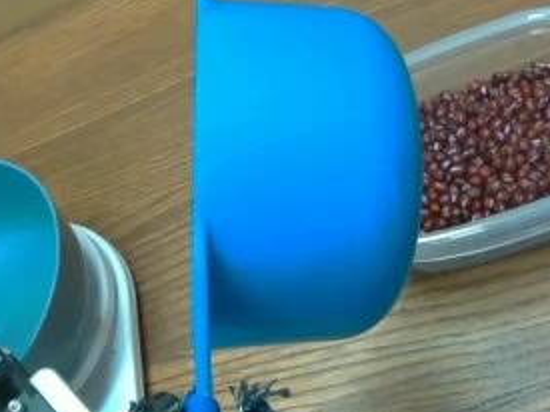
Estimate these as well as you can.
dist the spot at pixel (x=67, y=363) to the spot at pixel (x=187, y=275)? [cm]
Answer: 10.0 cm
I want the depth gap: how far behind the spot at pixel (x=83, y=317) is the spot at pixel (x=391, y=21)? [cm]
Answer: 11.8 cm
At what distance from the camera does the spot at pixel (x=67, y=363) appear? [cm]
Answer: 35.3 cm
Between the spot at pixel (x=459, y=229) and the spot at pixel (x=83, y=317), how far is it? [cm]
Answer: 20.8 cm
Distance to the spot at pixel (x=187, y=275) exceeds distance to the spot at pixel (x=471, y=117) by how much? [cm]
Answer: 6.3 cm
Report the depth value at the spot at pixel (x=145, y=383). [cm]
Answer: 39.5 cm
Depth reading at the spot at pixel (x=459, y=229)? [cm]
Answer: 30.8 cm
